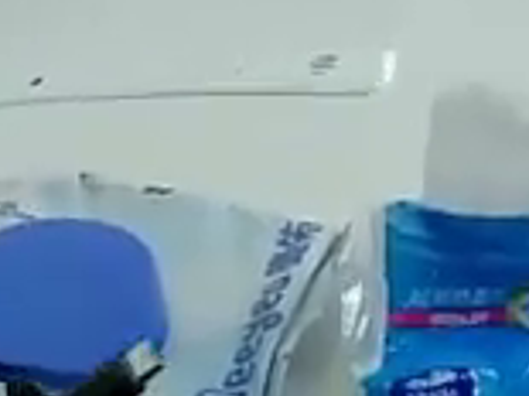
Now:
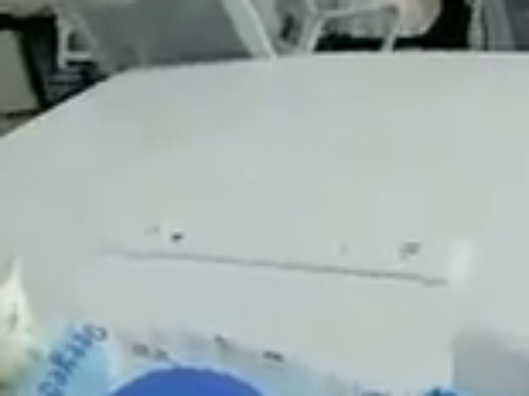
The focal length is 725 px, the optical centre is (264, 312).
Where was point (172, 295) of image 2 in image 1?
[29, 145]
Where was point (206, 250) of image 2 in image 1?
[71, 93]
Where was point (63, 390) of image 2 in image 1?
out of view
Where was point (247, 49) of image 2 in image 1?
out of view
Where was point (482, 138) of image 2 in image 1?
out of view
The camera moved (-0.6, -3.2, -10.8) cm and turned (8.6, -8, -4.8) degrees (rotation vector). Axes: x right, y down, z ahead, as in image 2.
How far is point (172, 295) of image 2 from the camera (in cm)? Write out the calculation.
Same point in image 1: (29, 145)
Lens distortion: too large to triangulate
Depth by eye ~ 53.8 cm
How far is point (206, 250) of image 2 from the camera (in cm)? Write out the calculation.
Same point in image 1: (71, 93)
Lens distortion: too large to triangulate
Depth by eye ~ 59.1 cm
